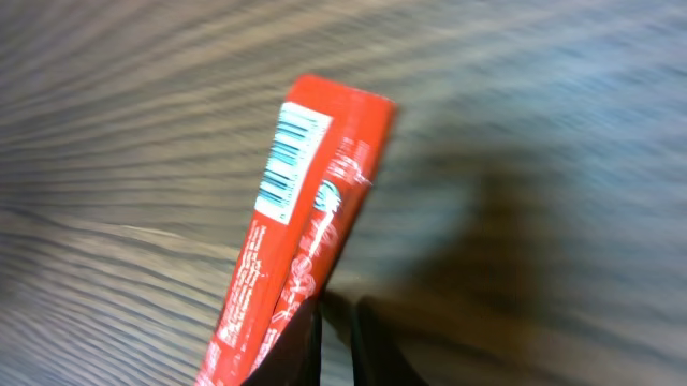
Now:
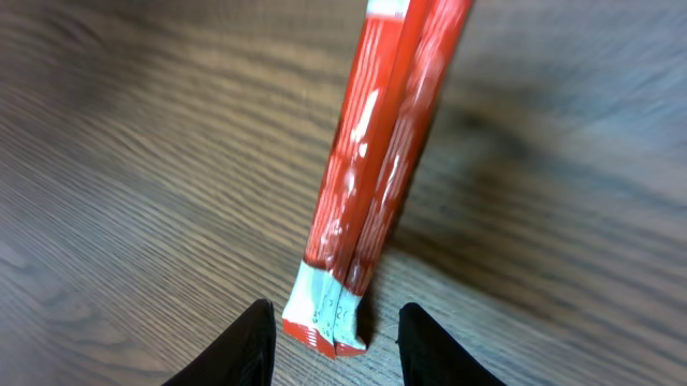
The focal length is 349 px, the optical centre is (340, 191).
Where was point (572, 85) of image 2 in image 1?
[376, 244]
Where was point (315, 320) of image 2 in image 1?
out of view
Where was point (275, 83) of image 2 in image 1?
[144, 263]
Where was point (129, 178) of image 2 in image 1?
[28, 370]
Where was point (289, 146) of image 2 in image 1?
[163, 323]
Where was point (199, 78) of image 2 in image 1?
[83, 264]
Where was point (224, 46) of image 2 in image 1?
[100, 232]
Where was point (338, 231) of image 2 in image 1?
out of view
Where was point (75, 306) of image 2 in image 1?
out of view
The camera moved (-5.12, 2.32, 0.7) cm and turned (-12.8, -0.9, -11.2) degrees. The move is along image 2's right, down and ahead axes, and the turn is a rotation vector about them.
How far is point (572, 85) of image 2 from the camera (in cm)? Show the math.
Match in image 1: (376, 244)
Lens distortion: small
Without the rotation = (376, 244) rotated by (12.8, 0.9, 11.2) degrees = (378, 173)
Shift in x = 378 − 572 = -194 px
Pixels from centre = 378 − 340 = 38 px
Depth = (focal length × move right − pixels from centre × move ahead) / shift = (349 × (-5.12) − 38 × 0.7) / (-194) = (-1786.88 − 26.6) / (-194) = -1813.48 / (-194) = 9.3 cm
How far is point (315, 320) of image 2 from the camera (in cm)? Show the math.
Match in image 1: out of view, so can't triangulate
Depth by eye ≈ 11.9 cm
